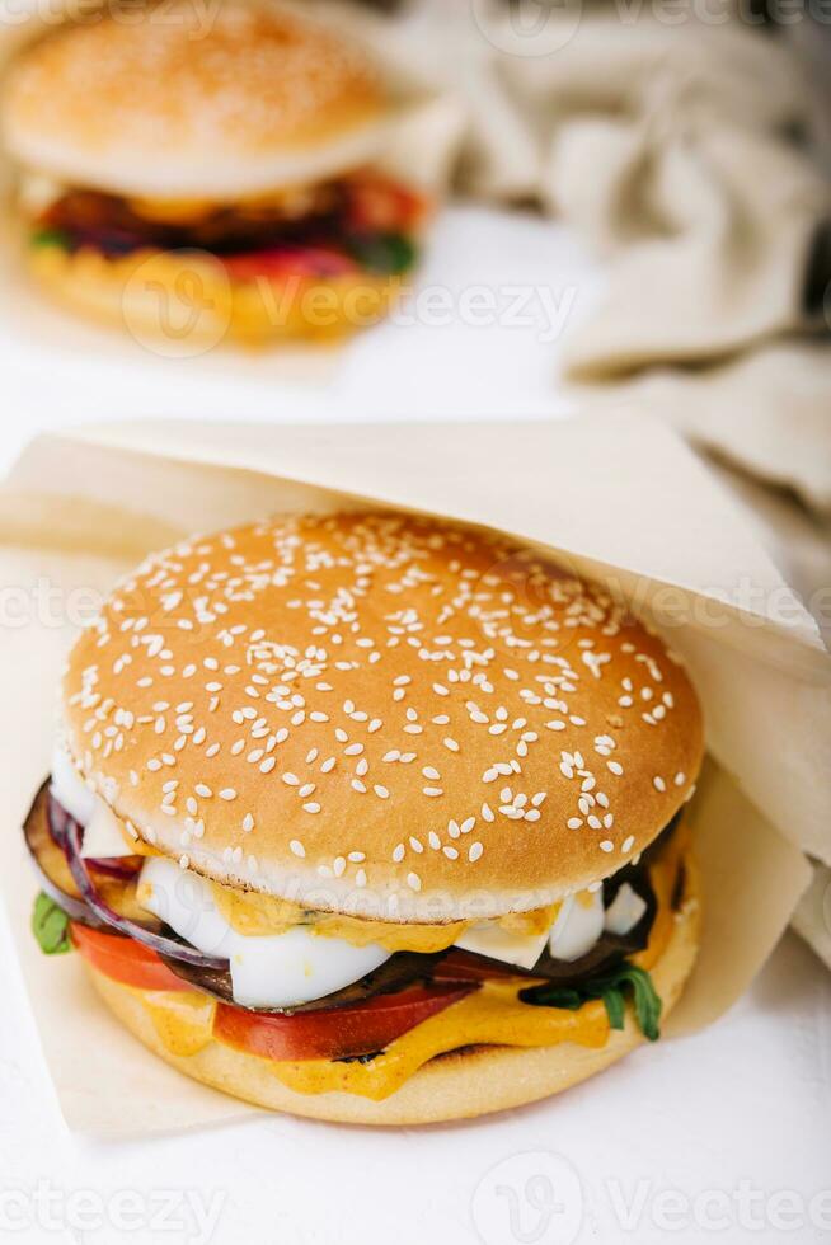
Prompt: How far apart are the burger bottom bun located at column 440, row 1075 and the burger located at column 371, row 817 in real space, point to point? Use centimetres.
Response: 4.9

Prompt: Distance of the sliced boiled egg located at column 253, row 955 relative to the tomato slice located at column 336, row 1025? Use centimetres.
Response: 1.9

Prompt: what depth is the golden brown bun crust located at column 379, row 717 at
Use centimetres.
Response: 34.2

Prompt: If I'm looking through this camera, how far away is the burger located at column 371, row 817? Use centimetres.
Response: 32.9

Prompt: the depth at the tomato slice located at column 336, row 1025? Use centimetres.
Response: 34.1

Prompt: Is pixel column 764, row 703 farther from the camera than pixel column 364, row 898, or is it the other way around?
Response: pixel column 764, row 703

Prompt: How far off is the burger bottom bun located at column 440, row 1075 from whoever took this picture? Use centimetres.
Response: 34.5

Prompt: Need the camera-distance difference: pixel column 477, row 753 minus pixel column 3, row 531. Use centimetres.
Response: -9.0

